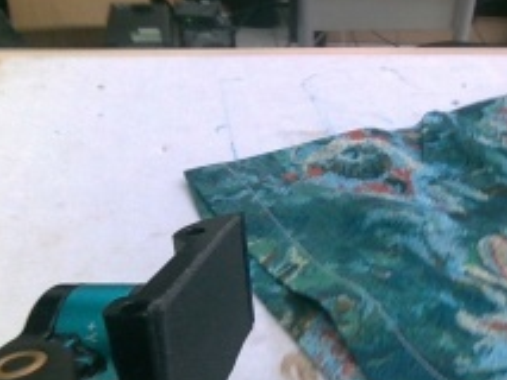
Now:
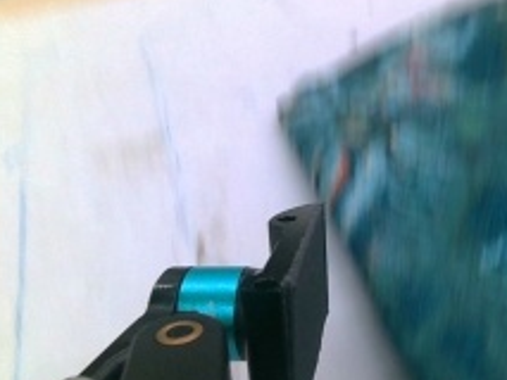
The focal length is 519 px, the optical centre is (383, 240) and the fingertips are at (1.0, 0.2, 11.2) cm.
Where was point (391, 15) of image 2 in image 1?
[481, 94]
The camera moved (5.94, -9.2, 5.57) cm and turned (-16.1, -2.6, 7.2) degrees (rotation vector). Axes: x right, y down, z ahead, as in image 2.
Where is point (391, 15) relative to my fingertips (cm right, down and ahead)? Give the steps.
Same point in image 1: (481, 94)
Lens distortion: small
Corrected for the turn = (481, 94) rotated by (16.1, 2.6, -7.2) degrees = (489, -99)
Parallax in y = -99 - 15 = -114 px
Pixels from centre = -99 - 240 = -339 px
Depth = (focal length × move down - pixels from centre × move ahead) / parallax = (519 × (-9.2) - (-339) × 5.57) / (-114) = (-4774.8 - (-1888.23)) / (-114) = -2886.57 / (-114) = 25.3 cm
Right of the camera = (x - centre x) × depth / focal length = (391 - 383) × 25.3 / 519 = 0.4 cm
Down from the camera = (y - centre y) × depth / focal length = (15 - 240) × 25.3 / 519 = -11.0 cm
From the fingertips = (right, down, depth) - fingertips = (0.4, -11.0, 25.3) - (1.0, 0.2, 11.2) = (-0.6, -11.2, 14.1) cm
If I closed now, would that point be between the fingertips? no
